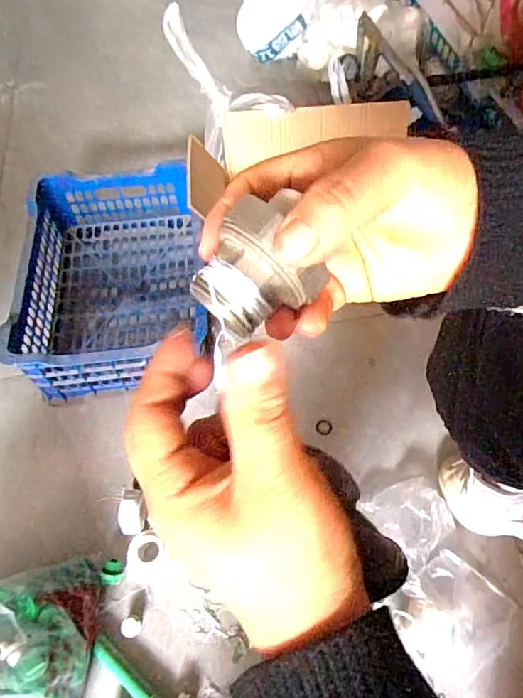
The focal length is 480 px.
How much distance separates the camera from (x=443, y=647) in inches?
22.73

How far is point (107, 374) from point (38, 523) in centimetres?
23.6

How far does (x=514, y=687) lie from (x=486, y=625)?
0.07 metres

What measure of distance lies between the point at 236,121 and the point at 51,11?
3.859 ft

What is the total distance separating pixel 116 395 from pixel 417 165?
685 mm

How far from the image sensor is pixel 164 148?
3.774ft

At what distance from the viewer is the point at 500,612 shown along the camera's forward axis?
0.59 meters

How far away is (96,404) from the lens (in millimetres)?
783

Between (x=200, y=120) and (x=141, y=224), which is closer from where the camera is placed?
(x=141, y=224)

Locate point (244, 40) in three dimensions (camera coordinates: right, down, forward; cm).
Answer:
(-4.7, -83.9, 132.8)

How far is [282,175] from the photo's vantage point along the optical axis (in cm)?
21.0

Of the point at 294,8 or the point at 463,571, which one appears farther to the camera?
the point at 294,8

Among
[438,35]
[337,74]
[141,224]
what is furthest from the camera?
[438,35]

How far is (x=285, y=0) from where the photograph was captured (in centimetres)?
126.5

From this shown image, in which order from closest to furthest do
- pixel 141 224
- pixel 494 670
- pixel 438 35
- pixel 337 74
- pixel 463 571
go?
pixel 494 670 < pixel 463 571 < pixel 337 74 < pixel 141 224 < pixel 438 35

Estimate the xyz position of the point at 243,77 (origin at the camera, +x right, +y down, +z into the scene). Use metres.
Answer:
(-0.048, -0.725, 1.298)

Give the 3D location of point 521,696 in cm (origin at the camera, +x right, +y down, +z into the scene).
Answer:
(29.4, 39.2, 52.8)

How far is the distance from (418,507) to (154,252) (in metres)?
0.67

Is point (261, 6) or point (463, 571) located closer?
point (463, 571)

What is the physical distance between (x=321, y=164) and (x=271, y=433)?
0.12 meters

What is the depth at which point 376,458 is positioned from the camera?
72.7 centimetres

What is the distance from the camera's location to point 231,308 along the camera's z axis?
0.602 ft

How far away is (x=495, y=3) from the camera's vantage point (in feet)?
3.20
